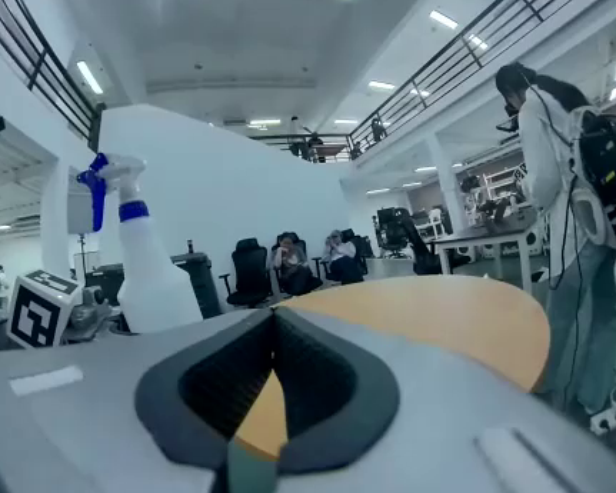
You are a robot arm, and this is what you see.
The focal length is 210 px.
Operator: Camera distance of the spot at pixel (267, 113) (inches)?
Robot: Approximately 203.8 inches.
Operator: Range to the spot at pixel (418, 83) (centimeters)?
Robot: Roughly 287.0 centimeters.
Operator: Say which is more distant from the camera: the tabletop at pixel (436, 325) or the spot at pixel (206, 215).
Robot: The spot at pixel (206, 215) is deeper.
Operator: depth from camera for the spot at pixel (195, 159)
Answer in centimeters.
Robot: Depth: 235.4 centimeters.
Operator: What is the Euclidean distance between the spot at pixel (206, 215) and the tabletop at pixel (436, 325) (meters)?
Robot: Somewhere around 2.507 meters.
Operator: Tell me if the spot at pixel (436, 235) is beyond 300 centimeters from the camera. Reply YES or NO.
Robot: YES
